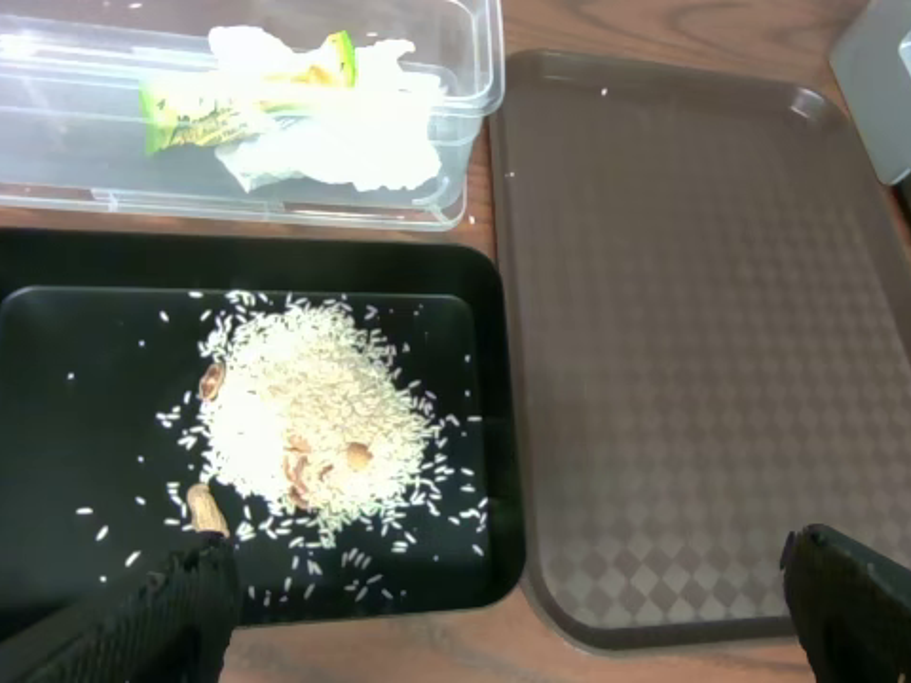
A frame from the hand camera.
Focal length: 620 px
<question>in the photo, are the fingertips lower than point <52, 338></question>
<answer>Yes.</answer>
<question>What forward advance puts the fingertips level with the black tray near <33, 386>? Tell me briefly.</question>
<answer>7.5 inches more.</answer>
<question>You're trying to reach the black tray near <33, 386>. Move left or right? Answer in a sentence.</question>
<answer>Pretty sure it's left.</answer>
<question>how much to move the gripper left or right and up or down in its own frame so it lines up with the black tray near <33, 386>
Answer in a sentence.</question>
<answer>Move 9.2 inches to the left and 3.1 inches down.</answer>
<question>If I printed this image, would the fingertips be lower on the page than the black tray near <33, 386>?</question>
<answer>Yes.</answer>
